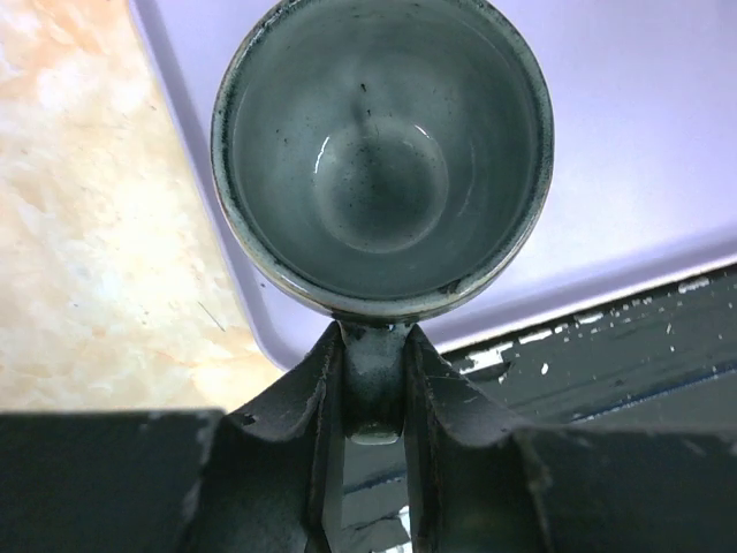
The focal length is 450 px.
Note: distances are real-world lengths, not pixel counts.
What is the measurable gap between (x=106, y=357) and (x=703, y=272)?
334 millimetres

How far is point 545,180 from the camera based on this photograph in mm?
104

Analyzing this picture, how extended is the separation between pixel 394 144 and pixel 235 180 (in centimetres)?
5.0

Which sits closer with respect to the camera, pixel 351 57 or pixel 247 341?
pixel 351 57

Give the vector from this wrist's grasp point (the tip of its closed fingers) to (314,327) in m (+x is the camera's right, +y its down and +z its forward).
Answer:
(-0.032, 0.008, 0.089)

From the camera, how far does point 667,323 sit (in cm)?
26.1

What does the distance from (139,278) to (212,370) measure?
6.1 cm

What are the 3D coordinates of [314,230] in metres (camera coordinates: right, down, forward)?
(-0.017, -0.013, 0.125)

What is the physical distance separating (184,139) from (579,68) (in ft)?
0.638

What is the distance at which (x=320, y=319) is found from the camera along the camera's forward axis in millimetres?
237

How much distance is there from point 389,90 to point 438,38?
19mm

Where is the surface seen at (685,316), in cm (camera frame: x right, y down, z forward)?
(18.2, 2.3, 26.1)

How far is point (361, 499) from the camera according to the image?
26.2 cm

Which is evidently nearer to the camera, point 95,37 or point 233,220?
point 233,220

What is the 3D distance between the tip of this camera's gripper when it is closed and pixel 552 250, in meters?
0.137

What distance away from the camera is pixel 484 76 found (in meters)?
0.113

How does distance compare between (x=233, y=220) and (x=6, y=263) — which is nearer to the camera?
(x=233, y=220)

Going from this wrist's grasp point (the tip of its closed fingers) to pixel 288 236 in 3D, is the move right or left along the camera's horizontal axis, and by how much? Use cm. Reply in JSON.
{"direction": "left", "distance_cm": 2.3}

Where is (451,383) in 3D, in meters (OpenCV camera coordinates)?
(0.016, 0.022, 0.093)

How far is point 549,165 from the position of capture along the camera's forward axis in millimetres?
104

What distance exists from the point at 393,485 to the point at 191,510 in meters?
0.027

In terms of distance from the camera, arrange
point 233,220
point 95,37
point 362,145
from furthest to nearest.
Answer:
1. point 95,37
2. point 362,145
3. point 233,220

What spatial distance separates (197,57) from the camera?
20.1 centimetres

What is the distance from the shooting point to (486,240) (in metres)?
0.111

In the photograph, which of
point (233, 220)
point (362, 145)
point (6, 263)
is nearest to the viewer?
point (233, 220)

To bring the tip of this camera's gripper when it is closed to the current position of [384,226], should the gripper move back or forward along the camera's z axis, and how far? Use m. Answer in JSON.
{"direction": "back", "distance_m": 0.019}

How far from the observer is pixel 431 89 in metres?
0.122
